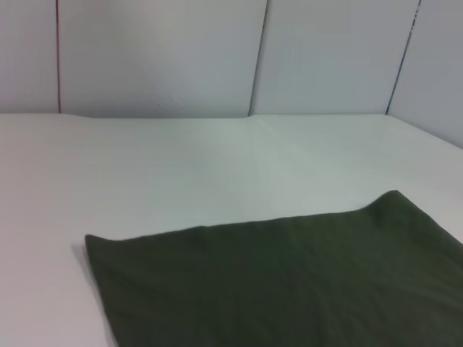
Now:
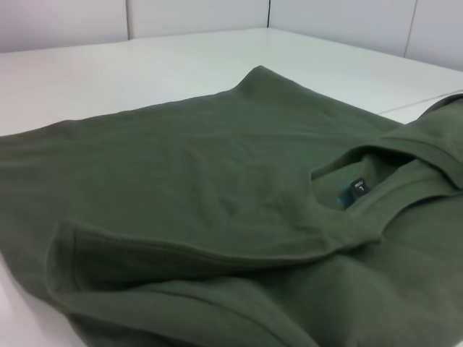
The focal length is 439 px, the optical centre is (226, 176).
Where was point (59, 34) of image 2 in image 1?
[191, 104]
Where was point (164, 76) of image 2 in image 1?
[288, 173]
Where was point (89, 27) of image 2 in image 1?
[218, 100]
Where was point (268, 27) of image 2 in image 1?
[386, 114]
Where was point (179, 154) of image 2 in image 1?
[311, 301]
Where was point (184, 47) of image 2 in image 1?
[304, 132]
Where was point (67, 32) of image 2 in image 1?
[198, 102]
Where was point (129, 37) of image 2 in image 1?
[249, 113]
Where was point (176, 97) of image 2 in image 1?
[302, 208]
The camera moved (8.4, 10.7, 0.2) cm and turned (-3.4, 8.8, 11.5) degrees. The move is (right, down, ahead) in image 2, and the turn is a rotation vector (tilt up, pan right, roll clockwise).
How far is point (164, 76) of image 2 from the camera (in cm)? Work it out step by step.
Same point in image 1: (288, 173)
Lens distortion: small
Without the rotation = (288, 173) rotated by (3.4, -8.8, -11.5) degrees = (216, 142)
Shift in y = 142 - 76 = 66 px
Pixels from centre = 142 - 176 = -34 px
Depth = (focal length · move down - pixels from centre · move ahead) / shift = (439 · 10.7 - (-34) · 0.2) / 66 = (4697.3 - (-6.8)) / 66 = 4704.1 / 66 = 71.3 cm
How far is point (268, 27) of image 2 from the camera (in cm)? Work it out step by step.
Same point in image 1: (386, 114)
Lens distortion: small
Without the rotation = (386, 114) rotated by (3.4, -8.8, -11.5) degrees = (298, 67)
Shift in y = 67 - 27 = 40 px
Pixels from centre = 67 - 176 = -109 px
Depth = (focal length · move down - pixels from centre · move ahead) / shift = (439 · 10.7 - (-109) · 0.2) / 40 = (4697.3 - (-21.8)) / 40 = 4719.1 / 40 = 118.0 cm
